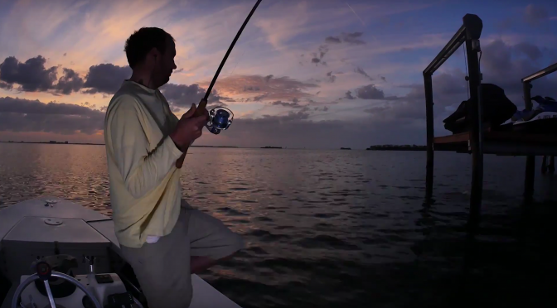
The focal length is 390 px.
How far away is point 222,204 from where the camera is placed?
14133 mm

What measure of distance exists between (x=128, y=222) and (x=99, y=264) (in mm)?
2343

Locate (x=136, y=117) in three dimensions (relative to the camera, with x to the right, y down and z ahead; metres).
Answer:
(-0.74, -0.19, 2.03)

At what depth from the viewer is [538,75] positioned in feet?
46.8

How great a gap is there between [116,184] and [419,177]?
27.9 meters

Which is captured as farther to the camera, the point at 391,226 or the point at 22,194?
the point at 22,194

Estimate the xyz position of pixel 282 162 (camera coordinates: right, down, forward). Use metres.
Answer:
(0.51, 1.18, 52.59)

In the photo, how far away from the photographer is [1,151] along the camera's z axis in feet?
239

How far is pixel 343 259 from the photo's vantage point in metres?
7.47

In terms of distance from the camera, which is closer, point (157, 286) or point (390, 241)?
point (157, 286)

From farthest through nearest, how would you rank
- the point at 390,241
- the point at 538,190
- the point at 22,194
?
the point at 538,190
the point at 22,194
the point at 390,241

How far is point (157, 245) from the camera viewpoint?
2213 millimetres

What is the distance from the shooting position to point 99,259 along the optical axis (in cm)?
412

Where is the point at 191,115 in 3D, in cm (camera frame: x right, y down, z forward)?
(-47, -21, 209)

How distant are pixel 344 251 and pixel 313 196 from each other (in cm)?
839

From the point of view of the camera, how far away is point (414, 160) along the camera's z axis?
7894 centimetres

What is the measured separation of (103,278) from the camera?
283cm

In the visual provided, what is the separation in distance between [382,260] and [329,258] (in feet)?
3.27

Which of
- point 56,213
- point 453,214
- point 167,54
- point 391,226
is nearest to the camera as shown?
point 167,54

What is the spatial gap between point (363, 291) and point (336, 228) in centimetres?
442

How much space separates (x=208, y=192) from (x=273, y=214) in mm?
5924

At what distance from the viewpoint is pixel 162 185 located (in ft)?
7.20

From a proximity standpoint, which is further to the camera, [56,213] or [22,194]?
[22,194]
